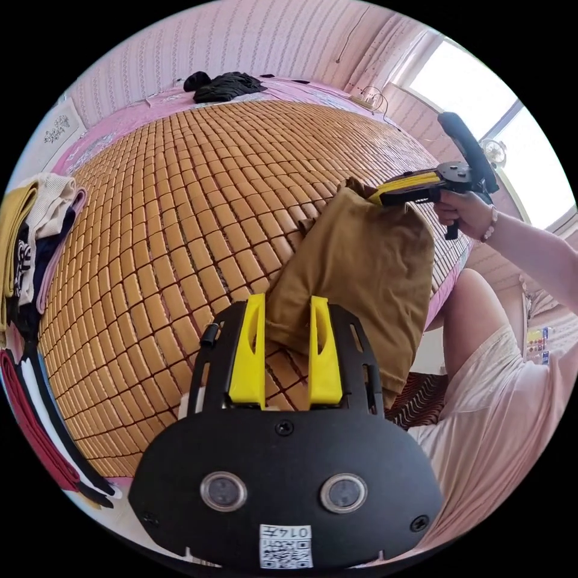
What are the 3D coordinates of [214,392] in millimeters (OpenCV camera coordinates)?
(-32, 41, 58)

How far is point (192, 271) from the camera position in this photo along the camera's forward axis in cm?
16.6

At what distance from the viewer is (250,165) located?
0.228m

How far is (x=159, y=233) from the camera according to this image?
165mm

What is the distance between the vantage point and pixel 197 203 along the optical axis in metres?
0.189

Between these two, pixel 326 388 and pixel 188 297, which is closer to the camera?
pixel 326 388

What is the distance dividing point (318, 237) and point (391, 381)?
197 mm

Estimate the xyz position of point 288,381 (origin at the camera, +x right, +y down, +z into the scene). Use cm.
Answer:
(-0.4, 8.9, 15.9)

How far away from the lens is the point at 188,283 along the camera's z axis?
0.162 meters

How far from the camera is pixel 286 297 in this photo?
174mm

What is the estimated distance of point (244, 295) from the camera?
0.567ft

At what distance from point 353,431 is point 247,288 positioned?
15.7 centimetres

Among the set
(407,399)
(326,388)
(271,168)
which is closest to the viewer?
(326,388)

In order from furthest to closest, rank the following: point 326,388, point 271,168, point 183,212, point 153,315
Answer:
point 271,168
point 183,212
point 153,315
point 326,388

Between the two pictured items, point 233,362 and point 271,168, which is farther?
point 271,168

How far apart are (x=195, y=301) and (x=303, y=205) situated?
188 millimetres

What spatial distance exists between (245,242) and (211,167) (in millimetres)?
167

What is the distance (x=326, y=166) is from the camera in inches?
10.57

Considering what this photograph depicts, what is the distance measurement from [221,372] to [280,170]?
296 mm

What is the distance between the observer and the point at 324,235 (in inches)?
7.87

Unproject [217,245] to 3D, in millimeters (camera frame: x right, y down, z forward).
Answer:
(-86, -55, 179)

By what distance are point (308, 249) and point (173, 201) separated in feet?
0.671

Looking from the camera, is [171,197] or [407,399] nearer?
[171,197]
